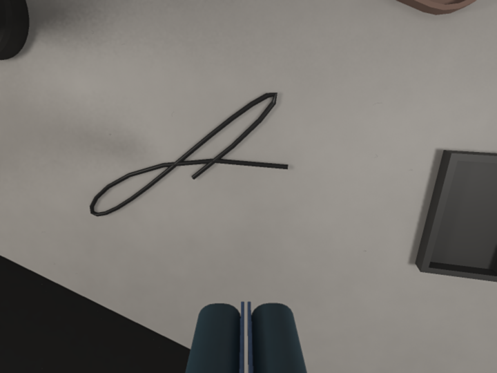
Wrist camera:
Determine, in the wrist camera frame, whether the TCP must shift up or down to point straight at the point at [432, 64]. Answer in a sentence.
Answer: In the wrist camera image, pointing straight at the point at [432, 64] requires the gripper to move up.
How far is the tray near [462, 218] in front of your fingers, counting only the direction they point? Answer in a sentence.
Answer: The forward offset of the tray near [462, 218] from the gripper's fingertips along the gripper's axis is 0.155 meters.
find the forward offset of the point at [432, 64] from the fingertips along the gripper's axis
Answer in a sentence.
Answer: The axial distance from the jaws to the point at [432, 64] is 0.160 meters.
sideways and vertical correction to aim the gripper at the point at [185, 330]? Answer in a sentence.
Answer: Centering the claw on the point at [185, 330] means moving it 0.076 meters to the left and 0.204 meters down.
